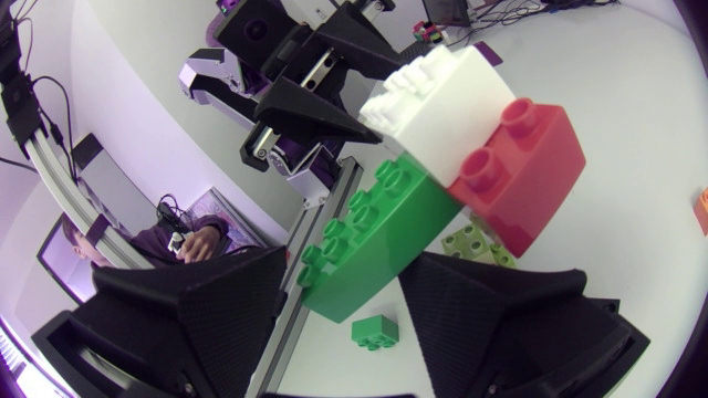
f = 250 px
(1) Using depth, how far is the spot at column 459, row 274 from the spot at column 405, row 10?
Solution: Best guess: 77.1 inches.
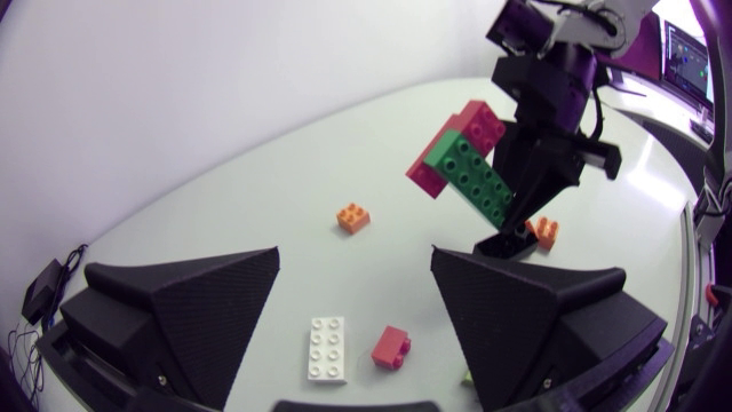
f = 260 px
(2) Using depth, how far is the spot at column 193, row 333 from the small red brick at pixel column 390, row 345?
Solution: Best guess: 6.9 inches.
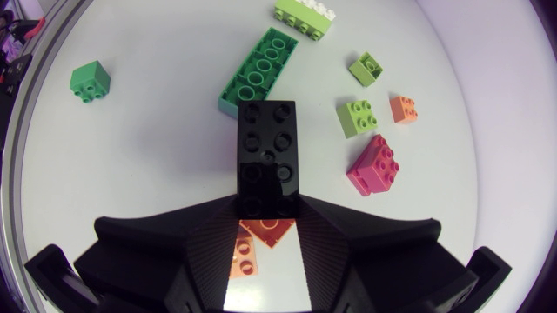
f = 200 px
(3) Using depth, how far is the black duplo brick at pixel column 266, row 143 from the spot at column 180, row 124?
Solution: Best guess: 3.3 inches.
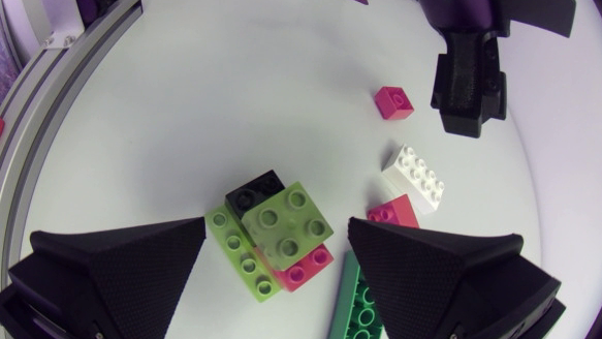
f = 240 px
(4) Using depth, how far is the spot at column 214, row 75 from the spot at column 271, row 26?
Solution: Best guess: 4.4 inches.
